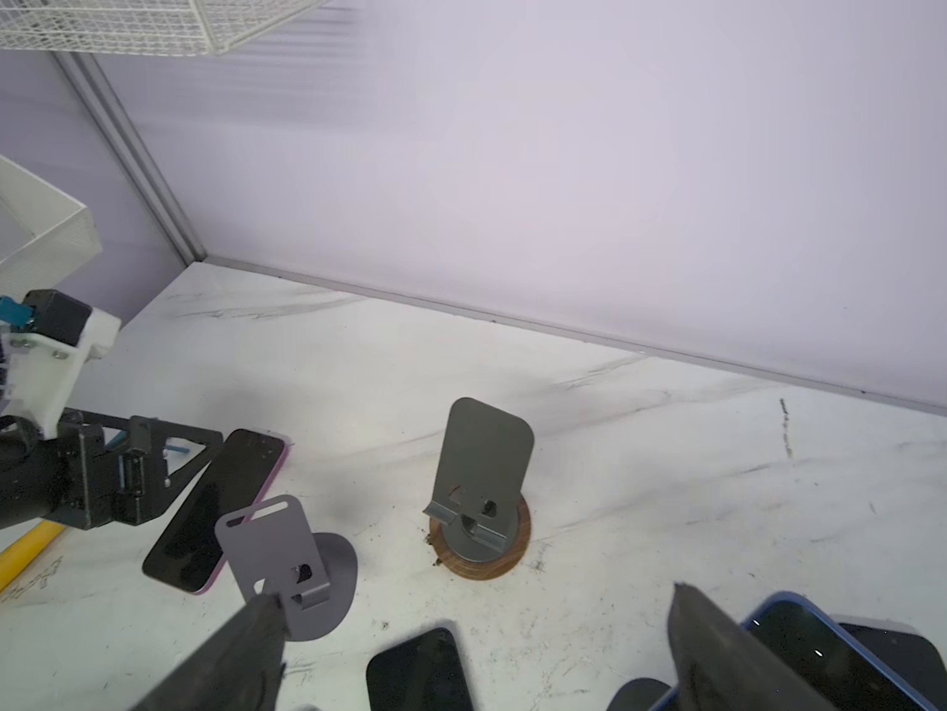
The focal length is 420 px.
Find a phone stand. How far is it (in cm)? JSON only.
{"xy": [479, 509], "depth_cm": 33.4}
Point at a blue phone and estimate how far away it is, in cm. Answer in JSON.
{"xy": [795, 629], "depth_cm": 19.6}
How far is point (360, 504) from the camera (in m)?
0.42
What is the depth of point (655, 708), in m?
0.24
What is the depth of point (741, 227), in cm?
40.9
